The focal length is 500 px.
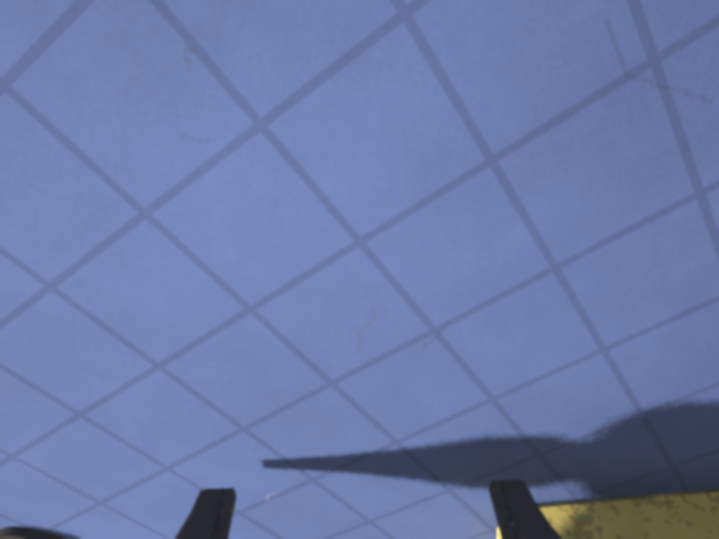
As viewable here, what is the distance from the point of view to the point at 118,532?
6.13 inches

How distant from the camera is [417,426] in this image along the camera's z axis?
0.129m

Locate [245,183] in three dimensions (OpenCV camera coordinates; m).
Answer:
(-0.020, -0.015, 0.089)

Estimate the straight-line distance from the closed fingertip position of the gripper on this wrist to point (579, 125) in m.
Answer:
0.100

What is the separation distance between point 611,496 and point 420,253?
10.9 cm

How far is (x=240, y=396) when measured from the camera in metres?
0.121

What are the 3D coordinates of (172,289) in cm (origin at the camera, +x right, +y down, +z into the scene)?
(-3.9, 0.4, 10.2)

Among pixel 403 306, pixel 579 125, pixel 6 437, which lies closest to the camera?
pixel 579 125

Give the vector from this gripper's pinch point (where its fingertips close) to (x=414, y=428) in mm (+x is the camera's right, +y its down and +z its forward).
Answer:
(14, -15, 0)

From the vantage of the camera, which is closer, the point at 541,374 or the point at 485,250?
the point at 485,250

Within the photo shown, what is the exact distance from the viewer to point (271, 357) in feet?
0.372

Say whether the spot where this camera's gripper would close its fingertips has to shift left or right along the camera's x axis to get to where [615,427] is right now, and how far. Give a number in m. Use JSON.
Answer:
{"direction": "right", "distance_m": 0.067}

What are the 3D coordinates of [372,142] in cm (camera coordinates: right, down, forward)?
(0.2, -2.2, 8.5)

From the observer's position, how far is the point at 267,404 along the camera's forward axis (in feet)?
0.403

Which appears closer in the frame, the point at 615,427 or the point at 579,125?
the point at 579,125

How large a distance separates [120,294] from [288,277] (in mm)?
35

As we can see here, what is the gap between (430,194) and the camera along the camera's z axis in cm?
9.1

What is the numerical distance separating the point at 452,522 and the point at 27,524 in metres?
0.131

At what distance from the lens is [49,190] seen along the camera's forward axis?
89 mm

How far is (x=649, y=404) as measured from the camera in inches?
4.95

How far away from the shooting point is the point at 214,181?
88 millimetres

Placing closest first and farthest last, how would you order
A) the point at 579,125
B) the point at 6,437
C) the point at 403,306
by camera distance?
the point at 579,125, the point at 403,306, the point at 6,437

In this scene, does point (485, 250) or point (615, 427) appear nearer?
point (485, 250)

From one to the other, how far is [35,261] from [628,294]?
4.76 inches

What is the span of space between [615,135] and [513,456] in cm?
9.1

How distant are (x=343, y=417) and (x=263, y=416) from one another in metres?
0.020
